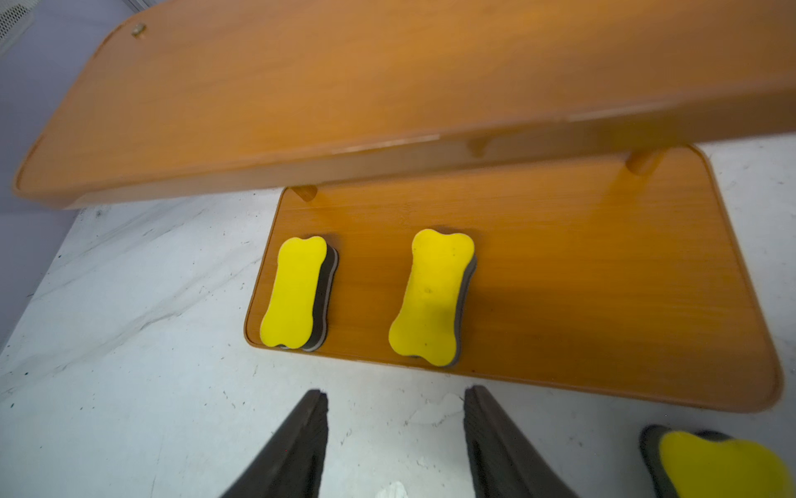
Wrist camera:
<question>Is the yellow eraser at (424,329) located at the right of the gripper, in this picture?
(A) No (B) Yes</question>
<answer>(B) Yes</answer>
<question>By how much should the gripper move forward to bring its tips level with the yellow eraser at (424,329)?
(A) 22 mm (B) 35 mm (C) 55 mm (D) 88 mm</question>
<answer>(C) 55 mm</answer>
